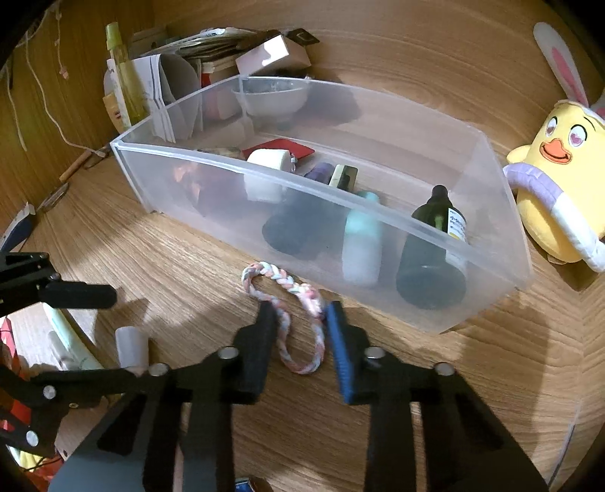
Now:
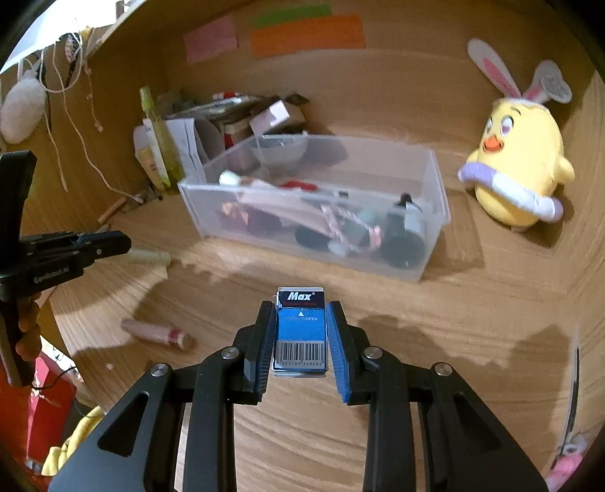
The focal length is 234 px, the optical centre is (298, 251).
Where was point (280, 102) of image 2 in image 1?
[279, 38]
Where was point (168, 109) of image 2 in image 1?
[145, 47]
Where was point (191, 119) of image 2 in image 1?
[157, 56]
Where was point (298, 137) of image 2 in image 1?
[298, 81]
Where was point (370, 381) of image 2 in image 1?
on the gripper
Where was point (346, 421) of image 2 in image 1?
out of view
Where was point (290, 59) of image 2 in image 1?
out of view
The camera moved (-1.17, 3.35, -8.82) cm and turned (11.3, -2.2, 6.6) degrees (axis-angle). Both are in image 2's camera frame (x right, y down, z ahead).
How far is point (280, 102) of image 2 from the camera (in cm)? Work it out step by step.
Same point in image 1: (279, 38)
Lens distortion: too large to triangulate
Depth by eye ≈ 31.7 cm
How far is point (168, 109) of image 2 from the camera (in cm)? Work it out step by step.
Same point in image 1: (145, 47)
Lens distortion: too large to triangulate
Depth by eye ≈ 37.9 cm
